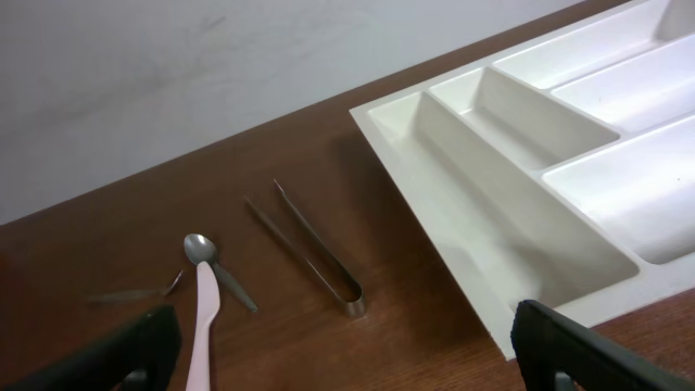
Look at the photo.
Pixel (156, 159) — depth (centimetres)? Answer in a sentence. From the viewpoint of this photo, pixel (156, 159) is 60.5 centimetres away.
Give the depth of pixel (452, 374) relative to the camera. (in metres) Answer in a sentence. The depth of pixel (452, 374) is 0.223 metres.
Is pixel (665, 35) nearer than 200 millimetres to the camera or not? No.
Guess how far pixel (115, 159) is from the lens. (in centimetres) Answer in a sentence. Seen from the camera, pixel (115, 159) lies at a depth of 58.9 centimetres.
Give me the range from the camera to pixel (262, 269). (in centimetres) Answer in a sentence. The estimated depth of pixel (262, 269) from the camera is 34.1 centimetres.
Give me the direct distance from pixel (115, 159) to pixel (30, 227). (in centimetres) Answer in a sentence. Between pixel (115, 159) and pixel (30, 227), the distance is 16.8 centimetres.
